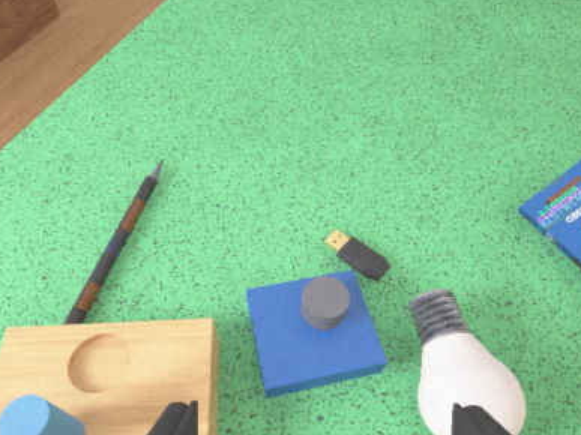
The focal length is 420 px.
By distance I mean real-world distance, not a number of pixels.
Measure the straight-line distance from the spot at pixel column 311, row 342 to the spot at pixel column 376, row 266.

0.070 metres.

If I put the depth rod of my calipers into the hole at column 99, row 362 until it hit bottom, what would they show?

0.005 metres.

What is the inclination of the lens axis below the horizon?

51 deg.

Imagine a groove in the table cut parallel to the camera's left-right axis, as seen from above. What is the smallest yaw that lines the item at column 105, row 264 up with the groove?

78 deg.

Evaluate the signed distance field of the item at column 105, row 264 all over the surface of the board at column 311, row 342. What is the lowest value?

0.087 metres.

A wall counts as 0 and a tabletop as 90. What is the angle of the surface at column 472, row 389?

71 deg.

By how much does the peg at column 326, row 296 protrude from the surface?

0.015 metres.

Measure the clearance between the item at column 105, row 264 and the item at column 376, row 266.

0.126 metres.

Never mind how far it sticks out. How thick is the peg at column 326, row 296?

0.025 metres.

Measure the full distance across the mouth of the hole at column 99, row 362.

0.029 metres.

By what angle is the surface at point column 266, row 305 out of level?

0 deg.

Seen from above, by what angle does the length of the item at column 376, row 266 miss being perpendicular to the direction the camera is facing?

41 deg.

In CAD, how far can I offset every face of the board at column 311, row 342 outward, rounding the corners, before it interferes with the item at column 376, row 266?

0.009 metres.

